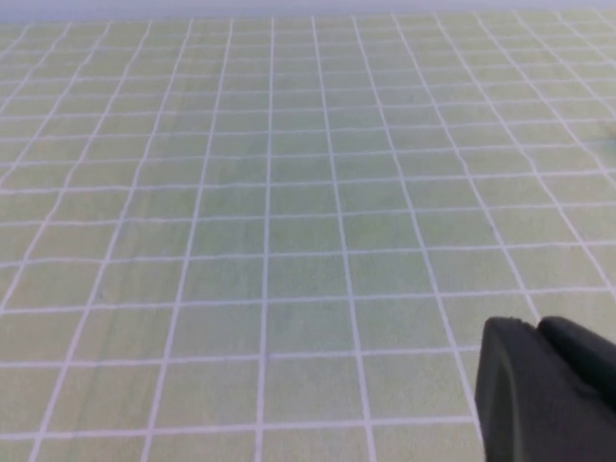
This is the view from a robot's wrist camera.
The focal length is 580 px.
Say which is nearer to the lens: the surface at column 426, row 419 or the surface at column 512, row 145.
surface at column 426, row 419
Say which is nearer to the lens: the surface at column 396, row 292 or the surface at column 147, row 21.
surface at column 396, row 292
Ranking the surface at column 463, row 314 and the surface at column 73, row 237 by distance from the camera, which comes out farther?
surface at column 73, row 237
What's the camera depth reading for the surface at column 509, row 229, in centimetres?
43.0
